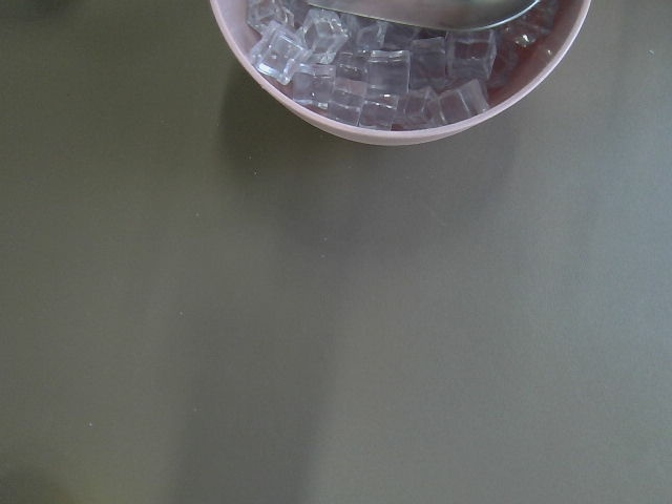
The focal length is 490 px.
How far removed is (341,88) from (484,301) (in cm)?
16.5

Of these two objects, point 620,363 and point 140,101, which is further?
point 140,101

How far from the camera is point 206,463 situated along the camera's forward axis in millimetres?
322

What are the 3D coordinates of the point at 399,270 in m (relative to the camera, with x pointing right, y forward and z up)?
(0.042, 0.328, -0.013)

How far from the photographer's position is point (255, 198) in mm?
336

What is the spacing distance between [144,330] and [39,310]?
7.5 cm

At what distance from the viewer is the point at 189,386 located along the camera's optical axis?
32.6 cm

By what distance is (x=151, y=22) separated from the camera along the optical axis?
0.350 m

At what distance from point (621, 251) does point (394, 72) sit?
19.2cm

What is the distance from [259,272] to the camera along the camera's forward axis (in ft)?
1.087

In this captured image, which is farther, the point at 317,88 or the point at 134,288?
the point at 134,288

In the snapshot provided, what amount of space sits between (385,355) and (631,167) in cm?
20.9

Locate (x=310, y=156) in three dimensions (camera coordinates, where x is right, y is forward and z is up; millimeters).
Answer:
(-19, 337, 65)

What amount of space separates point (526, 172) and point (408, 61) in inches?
4.55

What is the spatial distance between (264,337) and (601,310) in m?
0.225

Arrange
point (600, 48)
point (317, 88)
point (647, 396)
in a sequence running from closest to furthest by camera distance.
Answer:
point (317, 88) < point (647, 396) < point (600, 48)

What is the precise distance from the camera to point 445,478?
1.033ft

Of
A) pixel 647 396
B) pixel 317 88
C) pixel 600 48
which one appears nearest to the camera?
pixel 317 88

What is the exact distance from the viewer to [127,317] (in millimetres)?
332

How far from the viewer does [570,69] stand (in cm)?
33.5

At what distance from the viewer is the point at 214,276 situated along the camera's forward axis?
33.2cm

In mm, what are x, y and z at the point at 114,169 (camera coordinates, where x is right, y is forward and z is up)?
(-156, 341, 57)
